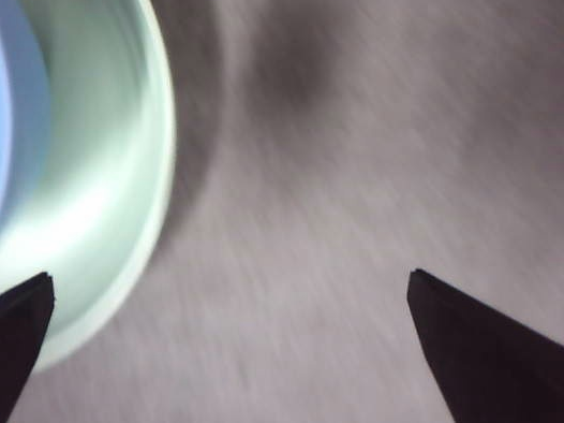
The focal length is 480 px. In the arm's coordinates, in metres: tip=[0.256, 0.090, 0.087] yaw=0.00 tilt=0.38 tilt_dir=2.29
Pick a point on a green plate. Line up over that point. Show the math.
Green plate: pixel (87, 228)
Spot straight below the gripper: (274, 233)
Gap right in the image ≈ -0.077 m
Gap up in the image ≈ -0.002 m
Image right, in the arm's axes = (cos(yaw), sin(yaw)) = (cos(0.00), sin(0.00)) = (1.000, 0.000)
Image up, in the arm's axes = (-sin(yaw), cos(yaw)) = (0.000, 1.000)
Move = gap right × image right + gap up × image up = -0.077 × (1.000, 0.000) + (-0.002) × (0.000, 1.000) = (-0.077, -0.002) m
New position = tip + move = (0.256, 0.090) + (-0.077, -0.002) = (0.179, 0.088) m
Length of the move = √((-0.077)² + (-0.002)²) = 0.077 m
Lined up already (within 0.02 m)? 0.077 ≥ 0.02, so no
